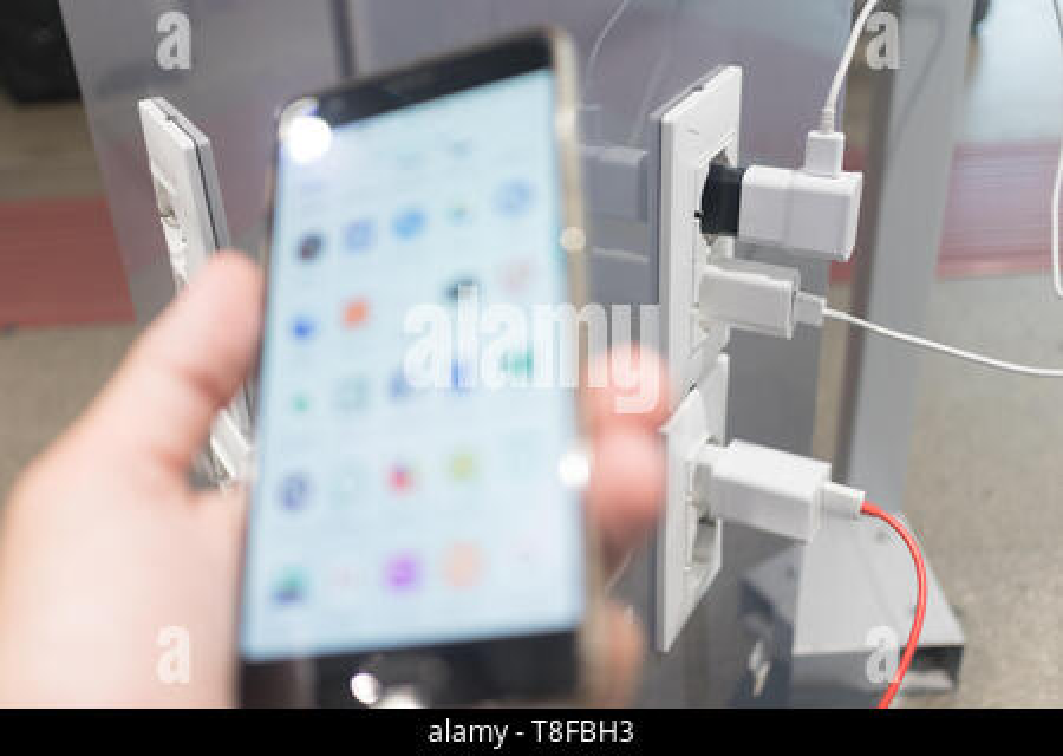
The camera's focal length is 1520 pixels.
Planning a pinch grasp on the smartphone: how wide is it?
=> 75 mm
How wide is the white power adapter at <790, 201> where the fingers would close on it?
=> 34 mm
Which is the more distant of the smartphone and the white power adapter at <790, 201>?
=> the white power adapter
The smartphone — real length?
=> 150 mm
